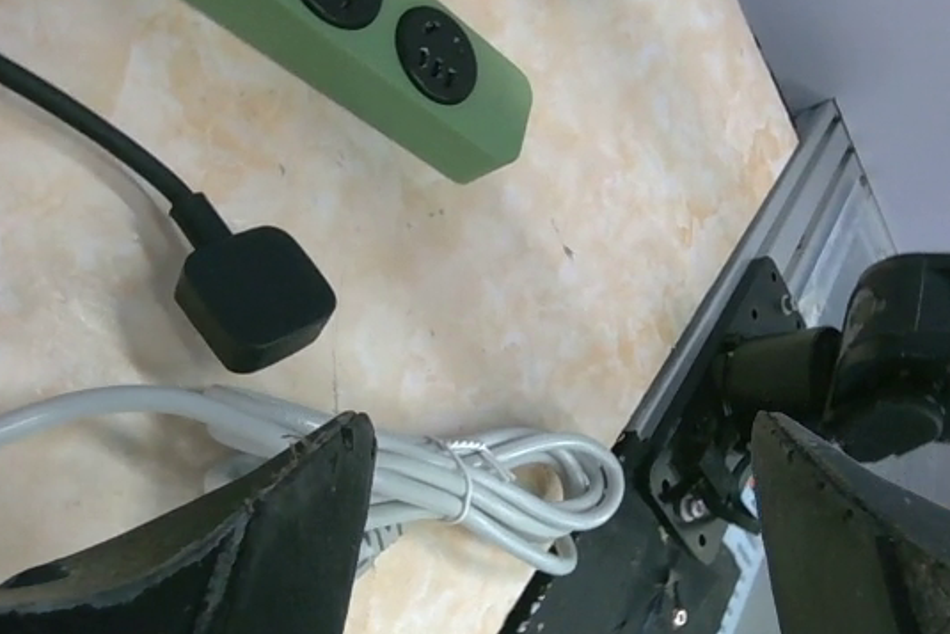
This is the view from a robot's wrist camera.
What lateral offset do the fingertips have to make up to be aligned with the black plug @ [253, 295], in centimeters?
8.6 cm to the left
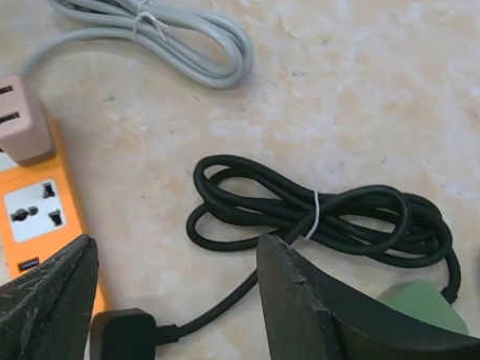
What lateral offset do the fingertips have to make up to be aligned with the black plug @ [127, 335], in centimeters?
3.3 cm to the left
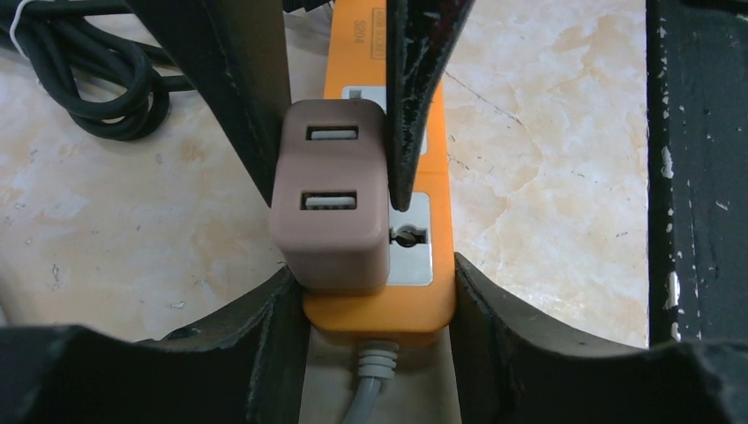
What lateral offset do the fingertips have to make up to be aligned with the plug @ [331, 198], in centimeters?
1.1 cm to the left
